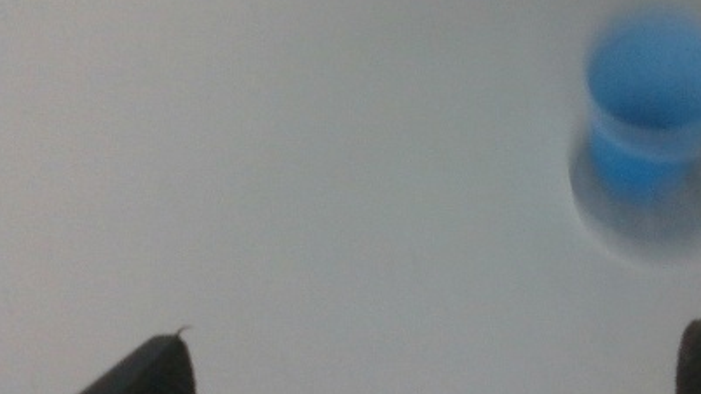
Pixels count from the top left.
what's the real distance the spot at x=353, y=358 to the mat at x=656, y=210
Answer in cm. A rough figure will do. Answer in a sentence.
The estimated distance from the mat at x=656, y=210 to the spot at x=353, y=358 is 18 centimeters.
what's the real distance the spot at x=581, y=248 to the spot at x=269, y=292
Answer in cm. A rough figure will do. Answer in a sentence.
The estimated distance from the spot at x=269, y=292 to the spot at x=581, y=248 is 18 centimeters.
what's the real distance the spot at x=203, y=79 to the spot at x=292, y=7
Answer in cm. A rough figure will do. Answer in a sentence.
The estimated distance from the spot at x=292, y=7 to the spot at x=203, y=79 is 8 centimeters.
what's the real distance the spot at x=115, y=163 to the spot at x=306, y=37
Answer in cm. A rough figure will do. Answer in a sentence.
The estimated distance from the spot at x=306, y=37 to the spot at x=115, y=163 is 15 centimeters.
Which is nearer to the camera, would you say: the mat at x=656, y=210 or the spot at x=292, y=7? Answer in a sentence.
Between the mat at x=656, y=210 and the spot at x=292, y=7, the one that comes first in depth is the mat at x=656, y=210.
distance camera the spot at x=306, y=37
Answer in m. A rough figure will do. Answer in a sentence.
In this image, the depth of the spot at x=306, y=37 is roughly 0.53 meters.
